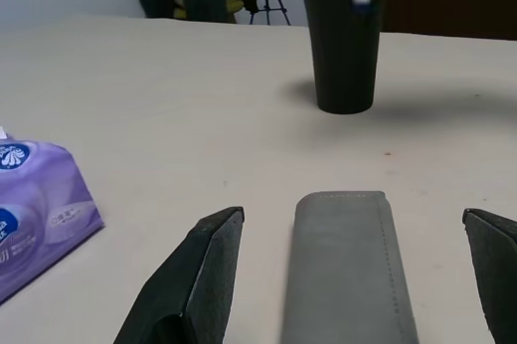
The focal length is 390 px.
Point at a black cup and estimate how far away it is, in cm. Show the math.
Position in the image: (343, 30)
Edges: (312, 52), (378, 42)
Size in the image = √((378 - 312)² + (52 - 42)²) = 67 px
Actual size ≈ 6.4 cm
Depth = focal length × actual size / size in the image = 390 × 6.4 / 67 = 37.3 cm
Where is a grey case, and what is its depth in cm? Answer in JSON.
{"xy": [348, 320], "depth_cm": 16.5}
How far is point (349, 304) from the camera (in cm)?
17.2
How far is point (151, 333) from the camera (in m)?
0.071
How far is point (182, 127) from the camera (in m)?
0.399
